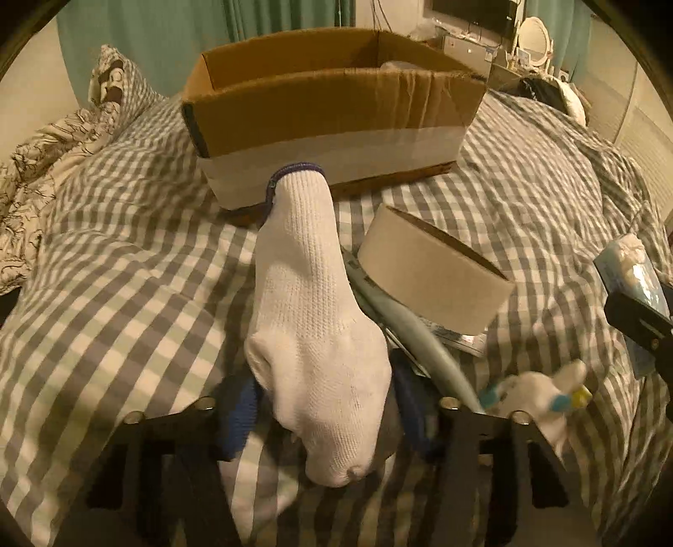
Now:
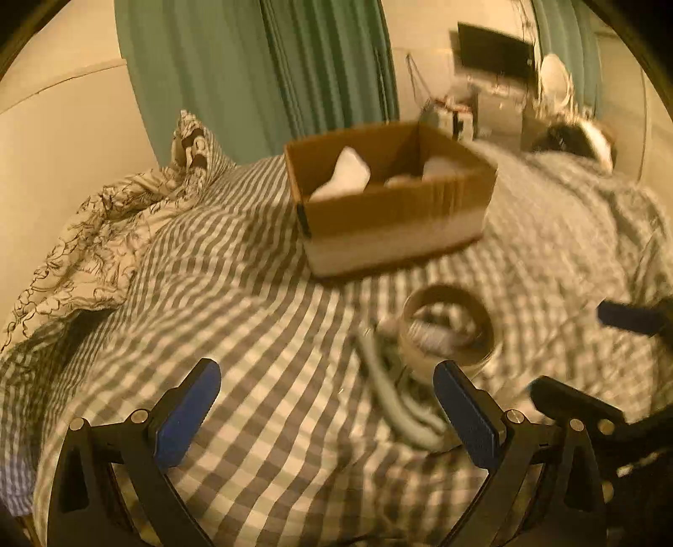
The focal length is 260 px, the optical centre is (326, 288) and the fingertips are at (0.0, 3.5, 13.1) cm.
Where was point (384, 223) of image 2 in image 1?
[322, 129]
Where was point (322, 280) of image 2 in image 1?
[234, 216]
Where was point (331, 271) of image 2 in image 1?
[242, 201]
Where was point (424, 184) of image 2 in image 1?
[385, 71]
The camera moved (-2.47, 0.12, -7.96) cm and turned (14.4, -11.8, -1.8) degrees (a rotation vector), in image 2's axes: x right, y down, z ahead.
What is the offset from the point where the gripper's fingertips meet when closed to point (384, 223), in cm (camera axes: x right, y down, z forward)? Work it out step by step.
In image 1: (322, 129)
Lens distortion: too large to triangulate
Depth ≈ 23.2 cm
Right of the camera ≈ 5.3 cm
Down from the camera ≈ -6.0 cm
Offset = (right, down, depth) - fingertips = (5.3, -6.0, 23.2) - (0.0, 3.5, 13.1) = (5.3, -9.5, 10.1) cm
Between the fingers? no
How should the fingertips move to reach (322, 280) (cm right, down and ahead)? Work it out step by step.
In image 1: (234, 216)
Lens distortion: too large to triangulate
Depth ≈ 27.9 cm
Right of the camera = (x - centre x) × depth / focal length = (322 - 326) × 27.9 / 260 = -0.4 cm
Down from the camera = (y - centre y) × depth / focal length = (280 - 288) × 27.9 / 260 = -0.9 cm
Offset = (right, down, depth) - fingertips = (-0.4, -0.9, 27.9) - (0.0, 3.5, 13.1) = (-0.4, -4.4, 14.8) cm
Between the fingers? no
